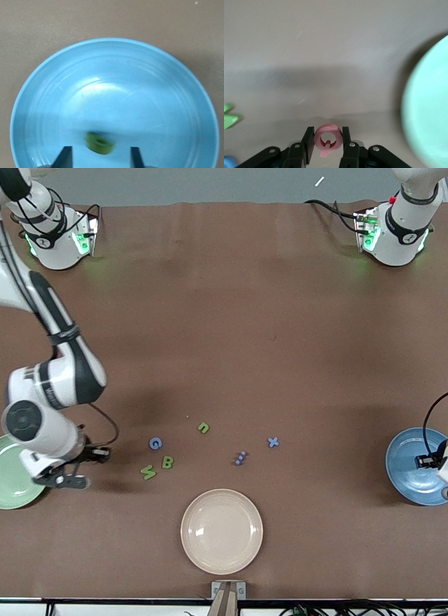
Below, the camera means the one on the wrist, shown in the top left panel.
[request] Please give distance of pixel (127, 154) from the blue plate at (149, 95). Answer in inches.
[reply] 2.7
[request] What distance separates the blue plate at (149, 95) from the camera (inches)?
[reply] 7.4
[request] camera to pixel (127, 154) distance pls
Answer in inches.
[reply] 7.8
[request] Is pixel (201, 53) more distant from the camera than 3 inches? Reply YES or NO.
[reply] YES
